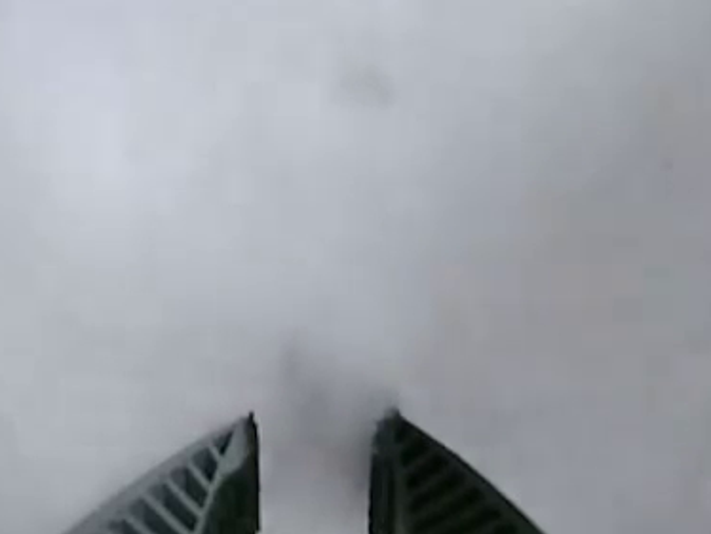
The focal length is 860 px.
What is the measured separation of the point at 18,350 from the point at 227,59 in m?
0.062

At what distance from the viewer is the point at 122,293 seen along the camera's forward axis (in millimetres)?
135

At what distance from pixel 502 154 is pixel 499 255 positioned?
1.6 centimetres

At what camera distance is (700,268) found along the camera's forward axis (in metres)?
0.135

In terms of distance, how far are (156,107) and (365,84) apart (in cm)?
3.3

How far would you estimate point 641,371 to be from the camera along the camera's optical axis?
138mm

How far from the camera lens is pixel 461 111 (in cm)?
13.4

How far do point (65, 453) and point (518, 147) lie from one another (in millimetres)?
92

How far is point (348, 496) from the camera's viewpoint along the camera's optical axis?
0.140 metres

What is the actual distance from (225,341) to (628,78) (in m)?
0.073

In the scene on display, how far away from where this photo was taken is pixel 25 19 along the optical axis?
129mm

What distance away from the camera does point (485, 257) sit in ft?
0.441

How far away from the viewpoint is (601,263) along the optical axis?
0.446 feet

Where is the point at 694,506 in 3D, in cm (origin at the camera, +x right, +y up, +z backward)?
(5.4, -3.9, -14.1)

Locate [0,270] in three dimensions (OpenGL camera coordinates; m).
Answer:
(-0.058, -0.001, -0.137)

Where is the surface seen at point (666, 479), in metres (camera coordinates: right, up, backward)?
(0.050, -0.034, -0.140)

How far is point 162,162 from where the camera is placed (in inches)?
5.21

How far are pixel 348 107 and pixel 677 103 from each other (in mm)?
49
